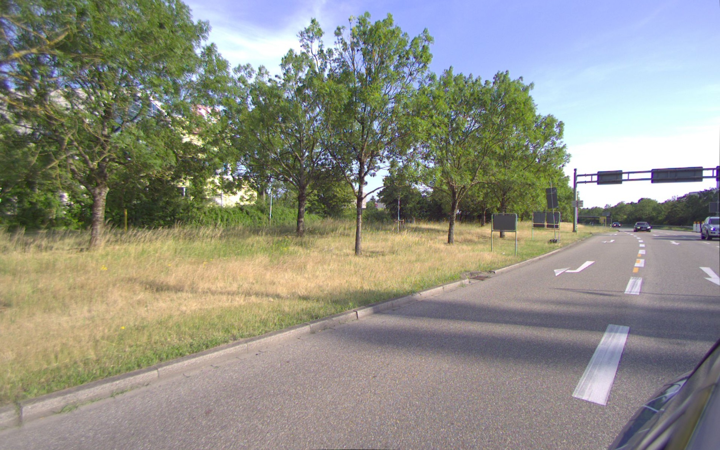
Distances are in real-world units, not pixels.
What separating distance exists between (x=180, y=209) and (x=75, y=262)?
65.7 ft

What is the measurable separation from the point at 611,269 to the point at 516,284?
4.53 metres

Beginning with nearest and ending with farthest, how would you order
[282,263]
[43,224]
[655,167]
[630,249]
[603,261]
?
[282,263]
[603,261]
[630,249]
[43,224]
[655,167]

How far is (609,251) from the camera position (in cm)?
1719

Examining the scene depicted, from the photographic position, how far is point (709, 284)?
848 cm

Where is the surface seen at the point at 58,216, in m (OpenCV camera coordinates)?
(-18.79, -0.23, 23.60)

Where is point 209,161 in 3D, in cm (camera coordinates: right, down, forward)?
(-495, -193, 1262)

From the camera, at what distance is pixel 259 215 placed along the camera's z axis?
109 ft

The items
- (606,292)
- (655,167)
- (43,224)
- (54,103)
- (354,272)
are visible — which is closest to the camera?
(54,103)

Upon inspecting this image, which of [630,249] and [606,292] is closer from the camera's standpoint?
[606,292]

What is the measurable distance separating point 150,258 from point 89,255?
1.82 metres

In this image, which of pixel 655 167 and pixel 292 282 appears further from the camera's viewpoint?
pixel 655 167

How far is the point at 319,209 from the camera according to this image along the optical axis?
130 feet

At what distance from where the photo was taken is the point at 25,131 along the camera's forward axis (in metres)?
13.6

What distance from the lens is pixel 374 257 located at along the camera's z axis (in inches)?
520

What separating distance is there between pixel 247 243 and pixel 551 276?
10.6 m

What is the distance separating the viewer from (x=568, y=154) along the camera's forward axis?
86.1ft

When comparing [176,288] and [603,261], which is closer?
[176,288]

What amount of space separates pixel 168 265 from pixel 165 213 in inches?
807

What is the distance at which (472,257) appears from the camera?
12947 millimetres

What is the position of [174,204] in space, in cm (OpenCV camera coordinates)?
(-1392, -123, 2868)

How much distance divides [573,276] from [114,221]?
88.4 ft

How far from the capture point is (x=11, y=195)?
21.5m
